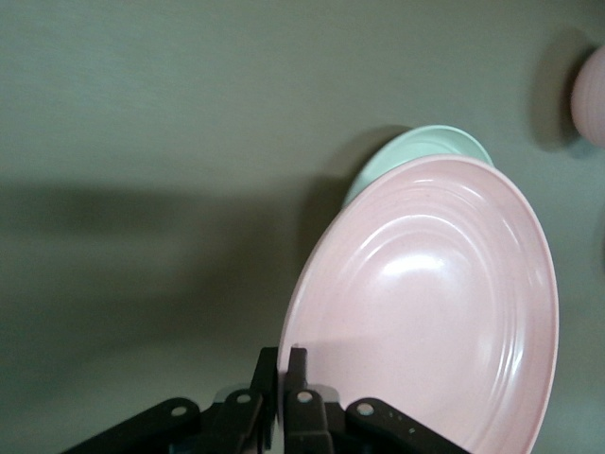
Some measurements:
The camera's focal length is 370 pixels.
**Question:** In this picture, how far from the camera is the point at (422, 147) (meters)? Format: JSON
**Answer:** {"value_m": 0.320}

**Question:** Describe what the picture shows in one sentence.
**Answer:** A black gripper is at the edge of a shiny pink plate, with a pale green round dish partly hidden behind it and part of another pinkish object at the right edge, all against a plain grey-green surface.

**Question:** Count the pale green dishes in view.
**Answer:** One

